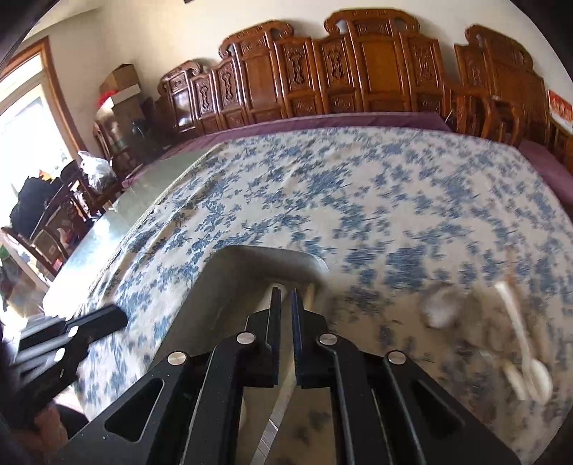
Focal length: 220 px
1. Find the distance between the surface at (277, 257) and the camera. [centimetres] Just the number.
21.2
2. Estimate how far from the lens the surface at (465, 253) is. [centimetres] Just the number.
20.0
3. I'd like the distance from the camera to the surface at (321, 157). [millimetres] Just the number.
427
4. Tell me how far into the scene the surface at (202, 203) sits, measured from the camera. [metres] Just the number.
0.412
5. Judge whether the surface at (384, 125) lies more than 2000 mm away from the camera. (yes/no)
No.
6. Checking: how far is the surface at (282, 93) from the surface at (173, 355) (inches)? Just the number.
53.9
